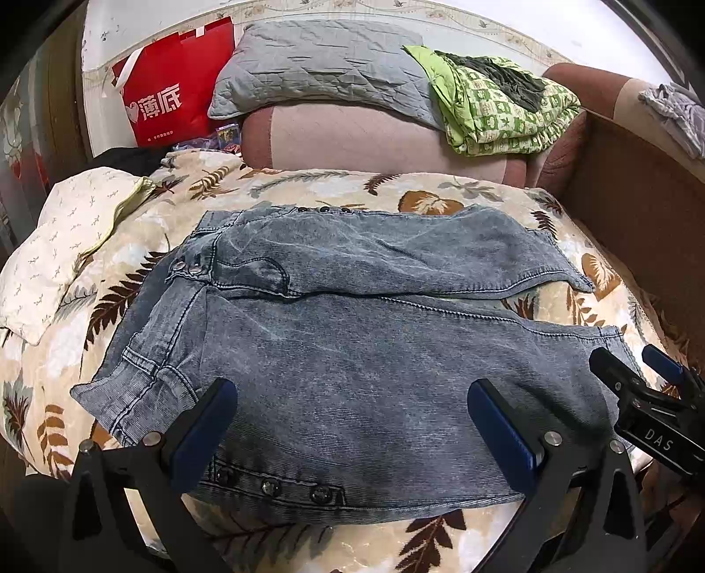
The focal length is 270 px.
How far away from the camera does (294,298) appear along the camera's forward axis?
0.262 metres

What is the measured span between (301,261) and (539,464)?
0.776 feet

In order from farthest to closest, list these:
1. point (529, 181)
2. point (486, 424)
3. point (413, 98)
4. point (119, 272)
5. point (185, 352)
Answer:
point (529, 181) > point (413, 98) > point (119, 272) > point (185, 352) > point (486, 424)

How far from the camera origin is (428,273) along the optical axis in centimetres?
27.3

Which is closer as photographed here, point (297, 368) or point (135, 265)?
point (297, 368)

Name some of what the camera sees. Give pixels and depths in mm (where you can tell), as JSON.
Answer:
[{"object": "green checked blanket", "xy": [498, 110], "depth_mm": 433}, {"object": "white patterned pillow", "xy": [57, 247]}, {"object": "leaf-patterned blanket", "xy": [309, 185], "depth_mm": 481}, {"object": "red shopping bag", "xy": [176, 84]}, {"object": "denim pants", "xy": [353, 353], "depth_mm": 224}, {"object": "pink backrest", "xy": [375, 141], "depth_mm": 565}]

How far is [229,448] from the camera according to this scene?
0.490 feet

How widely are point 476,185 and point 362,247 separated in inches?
17.54

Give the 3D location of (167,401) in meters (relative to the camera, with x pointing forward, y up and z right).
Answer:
(0.155, -0.072, -0.134)

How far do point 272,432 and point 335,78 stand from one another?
0.674m

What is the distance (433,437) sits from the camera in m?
0.172

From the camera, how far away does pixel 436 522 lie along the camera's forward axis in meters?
0.136

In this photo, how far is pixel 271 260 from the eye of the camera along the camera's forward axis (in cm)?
25.0

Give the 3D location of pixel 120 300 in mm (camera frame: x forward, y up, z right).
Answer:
(230, 4, -270)

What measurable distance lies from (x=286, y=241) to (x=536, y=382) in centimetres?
28.5

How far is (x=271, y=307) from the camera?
0.249m

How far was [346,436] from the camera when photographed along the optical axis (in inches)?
6.69

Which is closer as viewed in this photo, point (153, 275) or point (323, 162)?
point (153, 275)
